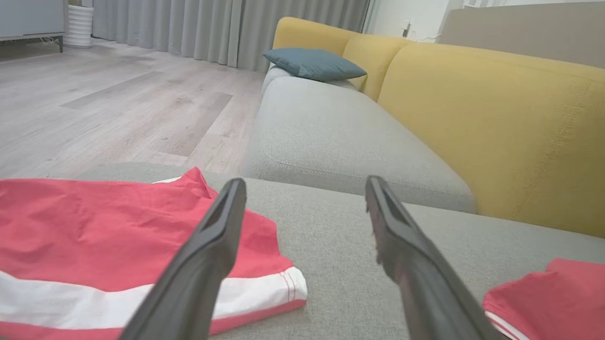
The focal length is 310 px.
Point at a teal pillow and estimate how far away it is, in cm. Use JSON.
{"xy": [312, 64], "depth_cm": 170.4}
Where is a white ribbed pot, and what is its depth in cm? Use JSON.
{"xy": [79, 25], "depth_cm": 268.5}
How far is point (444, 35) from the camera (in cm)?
175.7
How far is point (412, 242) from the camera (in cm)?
7.4
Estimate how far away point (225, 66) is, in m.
3.487
